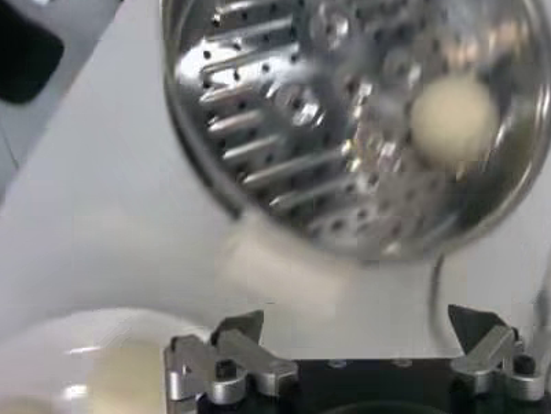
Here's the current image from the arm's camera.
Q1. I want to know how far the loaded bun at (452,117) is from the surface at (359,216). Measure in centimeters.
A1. 10.9cm

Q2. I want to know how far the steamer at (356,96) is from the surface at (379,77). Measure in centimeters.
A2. 2.8cm

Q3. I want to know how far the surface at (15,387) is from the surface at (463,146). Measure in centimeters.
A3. 44.3cm

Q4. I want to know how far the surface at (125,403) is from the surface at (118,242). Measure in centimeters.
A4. 15.5cm

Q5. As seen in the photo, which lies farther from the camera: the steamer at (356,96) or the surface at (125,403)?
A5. the surface at (125,403)

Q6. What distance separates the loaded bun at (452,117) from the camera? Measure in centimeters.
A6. 34.5cm

